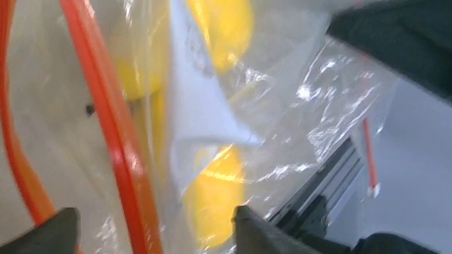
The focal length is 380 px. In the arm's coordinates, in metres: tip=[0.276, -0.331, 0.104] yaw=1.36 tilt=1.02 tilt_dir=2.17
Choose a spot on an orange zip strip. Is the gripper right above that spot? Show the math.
Orange zip strip: at (26, 181)
Going straight down, the gripper lands at: (36, 177)
Gap right in the image ≈ -0.007 m
Gap up in the image ≈ 0.000 m
Image right, in the arm's axes = (cos(yaw), sin(yaw)) = (cos(1.36), sin(1.36)) = (0.209, 0.978)
Image up, in the arm's axes = (-sin(yaw), cos(yaw)) = (-0.978, 0.209)
Move = gap right × image right + gap up × image up = -0.007 × (0.209, 0.978) + 0.000 × (-0.978, 0.209) = (-0.001, -0.007) m
Goal = tip + move = (0.276, -0.331) + (-0.001, -0.007) = (0.275, -0.338) m
Length of the move = √((-0.001)² + (-0.007)²) = 0.007 m
Lined up (within 0.02 m)? 0.007 < 0.02, so yes
